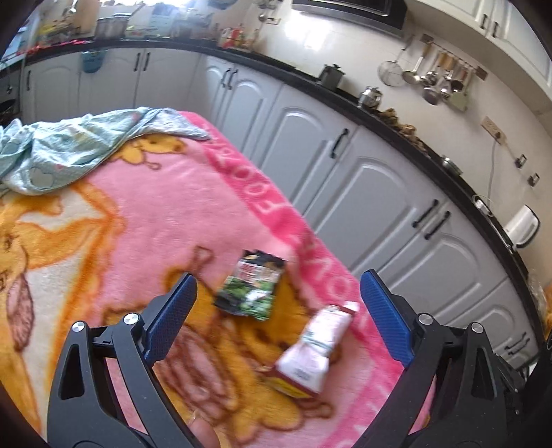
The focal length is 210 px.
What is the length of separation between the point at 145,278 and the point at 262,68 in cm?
101.6

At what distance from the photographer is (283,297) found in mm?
211

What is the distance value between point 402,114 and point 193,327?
131.0 cm

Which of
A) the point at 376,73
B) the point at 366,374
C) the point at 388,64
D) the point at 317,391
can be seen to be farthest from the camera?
the point at 376,73

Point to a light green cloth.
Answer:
(76, 145)

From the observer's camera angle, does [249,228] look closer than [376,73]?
Yes

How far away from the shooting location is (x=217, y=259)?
0.22 m

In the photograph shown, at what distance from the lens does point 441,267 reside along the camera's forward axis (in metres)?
0.56

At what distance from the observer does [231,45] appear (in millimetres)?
1272

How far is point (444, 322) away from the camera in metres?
0.57

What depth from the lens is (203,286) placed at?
192 millimetres

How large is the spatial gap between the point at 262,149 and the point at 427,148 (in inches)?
34.61

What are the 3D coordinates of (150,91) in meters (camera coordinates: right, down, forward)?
(-0.829, -0.844, 1.037)

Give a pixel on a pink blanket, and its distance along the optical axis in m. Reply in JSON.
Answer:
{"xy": [193, 207], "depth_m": 0.260}

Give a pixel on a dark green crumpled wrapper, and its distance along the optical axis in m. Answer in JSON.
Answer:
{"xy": [250, 291], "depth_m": 0.193}

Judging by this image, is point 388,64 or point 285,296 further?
point 388,64

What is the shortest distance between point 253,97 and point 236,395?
3.599 feet

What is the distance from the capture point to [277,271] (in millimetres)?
214

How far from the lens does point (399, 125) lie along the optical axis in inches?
33.75

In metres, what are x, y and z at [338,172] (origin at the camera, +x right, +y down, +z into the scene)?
(0.234, -0.174, 0.761)
